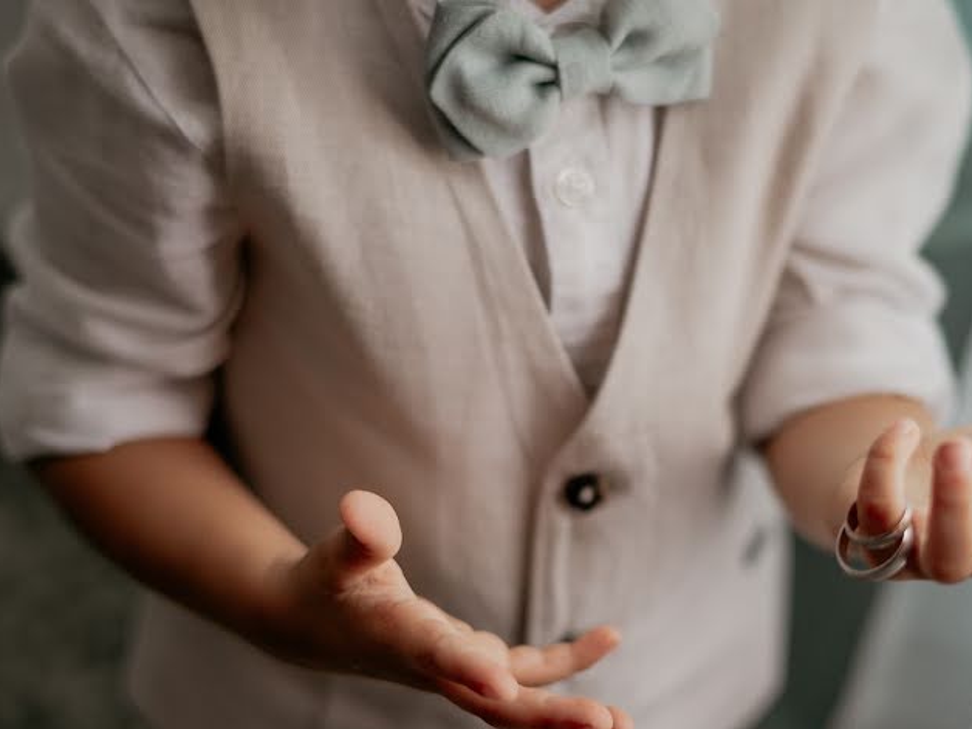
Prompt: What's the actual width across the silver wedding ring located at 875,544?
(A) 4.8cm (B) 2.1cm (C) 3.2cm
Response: B

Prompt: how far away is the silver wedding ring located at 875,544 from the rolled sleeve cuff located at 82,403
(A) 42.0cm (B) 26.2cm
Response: B

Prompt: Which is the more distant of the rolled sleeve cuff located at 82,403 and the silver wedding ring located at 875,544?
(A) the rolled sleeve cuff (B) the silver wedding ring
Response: A

